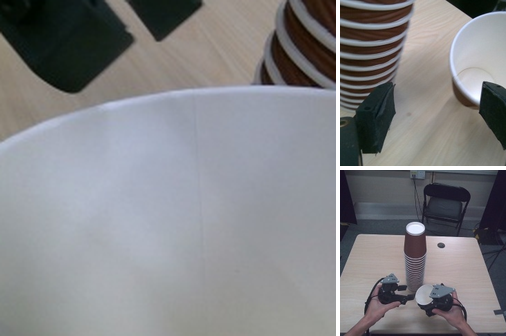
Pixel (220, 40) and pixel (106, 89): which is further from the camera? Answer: pixel (220, 40)
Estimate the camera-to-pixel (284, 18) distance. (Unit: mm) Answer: about 160 mm
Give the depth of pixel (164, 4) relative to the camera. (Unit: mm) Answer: about 144 mm
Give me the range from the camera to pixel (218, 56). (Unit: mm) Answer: about 315 mm
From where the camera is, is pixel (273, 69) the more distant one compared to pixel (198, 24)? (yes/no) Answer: no
